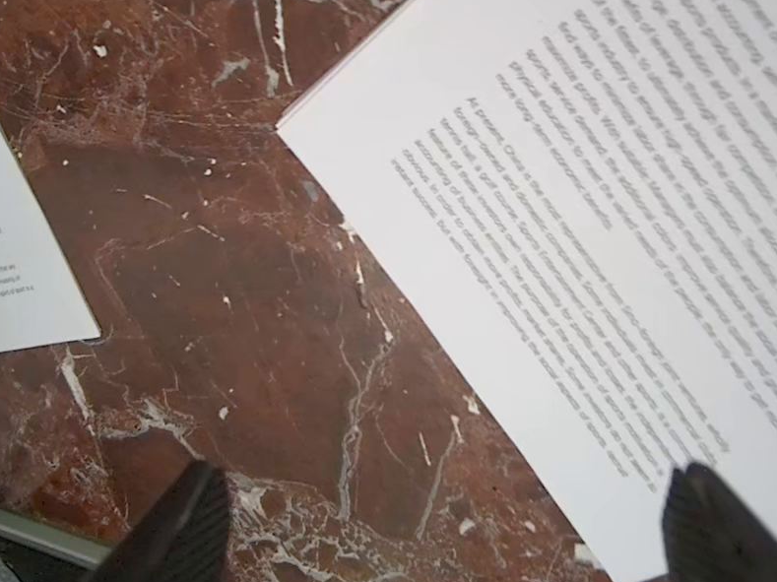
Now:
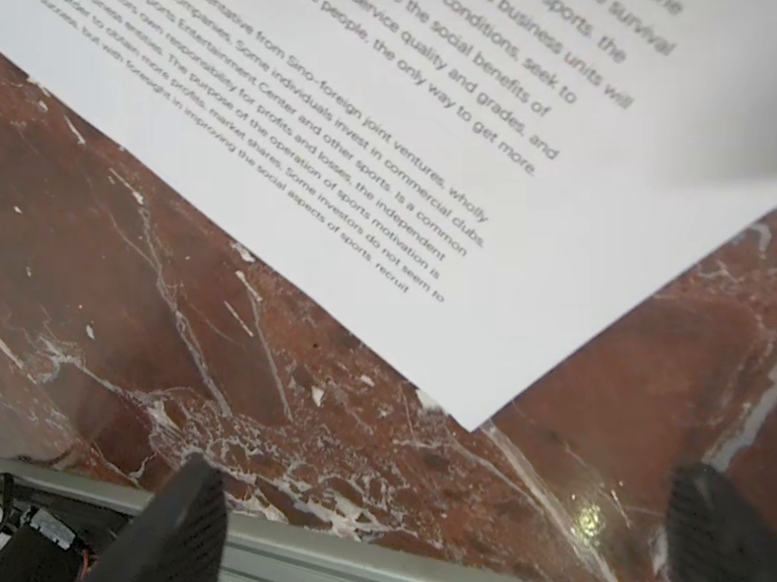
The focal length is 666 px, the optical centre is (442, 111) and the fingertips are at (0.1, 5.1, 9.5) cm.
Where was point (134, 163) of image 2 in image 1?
[407, 314]
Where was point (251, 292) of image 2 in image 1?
[455, 434]
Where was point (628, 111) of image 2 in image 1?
out of view
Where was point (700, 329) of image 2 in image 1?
out of view
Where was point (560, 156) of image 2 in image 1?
out of view
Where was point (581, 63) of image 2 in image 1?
out of view
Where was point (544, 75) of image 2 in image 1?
out of view
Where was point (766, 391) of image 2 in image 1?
out of view
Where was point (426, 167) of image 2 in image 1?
[697, 406]
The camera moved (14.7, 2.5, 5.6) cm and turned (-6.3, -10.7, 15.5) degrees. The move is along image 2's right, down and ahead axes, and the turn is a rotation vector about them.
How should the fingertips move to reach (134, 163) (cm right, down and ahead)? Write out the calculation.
Match in image 1: (407, 314)
Lens distortion: small
Corrected for the turn = (407, 314) rotated by (6.3, 10.7, -15.5) degrees = (575, 225)
Parallax in x = 575 - 134 = 441 px
Pixels from centre = 575 - 442 = 133 px
Depth = (focal length × move right - pixels from centre × move ahead) / parallax = (666 × 14.7 - 133 × 5.6) / 441 = (9790.2 - 744.8) / 441 = 9045.4 / 441 = 20.5 cm
Right of the camera = (x - centre x) × depth / focal length = (134 - 442) × 20.5 / 666 = -9.5 cm
Down from the camera = (y - centre y) × depth / focal length = (163 - 111) × 20.5 / 666 = 1.6 cm
From the fingertips = (right, down, depth) - fingertips = (-9.5, 1.6, 20.5) - (0.1, 5.1, 9.5) = (-9.6, -3.5, 11.0) cm
Would the fingertips close on that exact spot? no
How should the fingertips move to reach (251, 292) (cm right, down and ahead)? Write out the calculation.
Match in image 1: (455, 434)
Lens distortion: small
Corrected for the turn = (455, 434) rotated by (6.3, 10.7, -15.5) degrees = (653, 326)
Parallax in x = 653 - 251 = 402 px
Pixels from centre = 653 - 442 = 211 px
Depth = (focal length × move right - pixels from centre × move ahead) / parallax = (666 × 14.7 - 211 × 5.6) / 402 = (9790.2 - 1181.6) / 402 = 8608.6 / 402 = 21.4 cm
Right of the camera ≈ -6.1 cm
Down from the camera ≈ 5.4 cm
From the fingertips = (right, down, depth) - fingertips = (-6.1, 5.4, 21.4) - (0.1, 5.1, 9.5) = (-6.2, 0.3, 11.9) cm
Would the fingertips close on that exact spot? no
